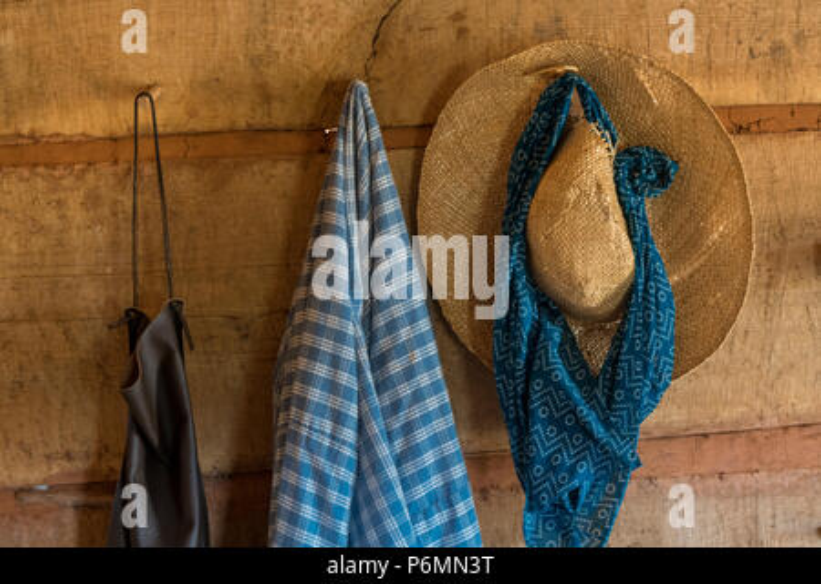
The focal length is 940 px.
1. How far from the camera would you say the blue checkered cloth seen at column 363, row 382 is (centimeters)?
114.2 cm.
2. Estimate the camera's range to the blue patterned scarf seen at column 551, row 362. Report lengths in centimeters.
115.6 cm.
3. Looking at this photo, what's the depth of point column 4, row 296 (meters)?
1.256 m.
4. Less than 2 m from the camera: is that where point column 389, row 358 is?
Yes.
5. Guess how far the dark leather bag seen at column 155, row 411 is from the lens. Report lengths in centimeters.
116.6 cm.
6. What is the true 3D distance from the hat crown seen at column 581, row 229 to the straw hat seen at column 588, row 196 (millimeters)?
40 mm.
